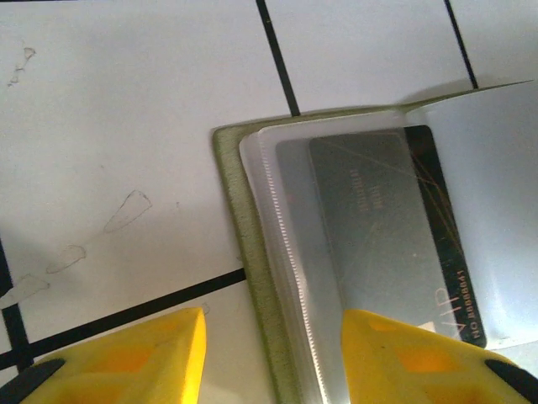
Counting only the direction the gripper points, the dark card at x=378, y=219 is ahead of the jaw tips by 1.3 in.
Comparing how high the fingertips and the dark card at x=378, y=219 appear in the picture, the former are lower.
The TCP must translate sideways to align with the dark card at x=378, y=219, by 1.5 in to the right.
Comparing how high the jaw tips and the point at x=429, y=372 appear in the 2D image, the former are higher.
